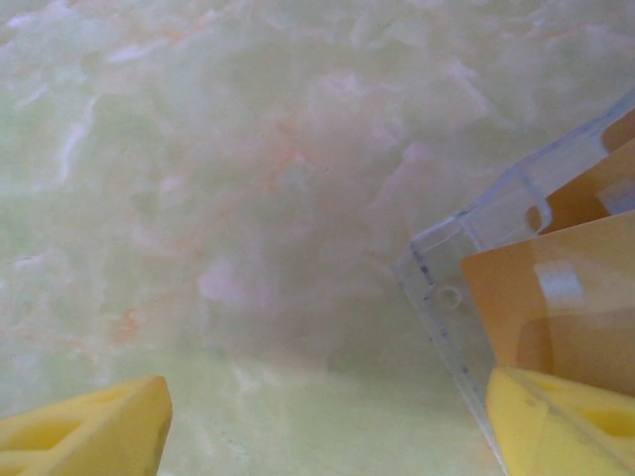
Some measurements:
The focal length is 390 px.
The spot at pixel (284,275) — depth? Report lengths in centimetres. 14.2 cm
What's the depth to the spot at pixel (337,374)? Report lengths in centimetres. 13.2 cm
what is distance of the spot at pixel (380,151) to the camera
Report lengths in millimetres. 142 mm
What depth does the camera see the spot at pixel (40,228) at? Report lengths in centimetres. 16.9 cm
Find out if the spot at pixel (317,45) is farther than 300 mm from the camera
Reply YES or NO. NO
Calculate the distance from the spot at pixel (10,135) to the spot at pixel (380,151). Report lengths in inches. 6.9 in
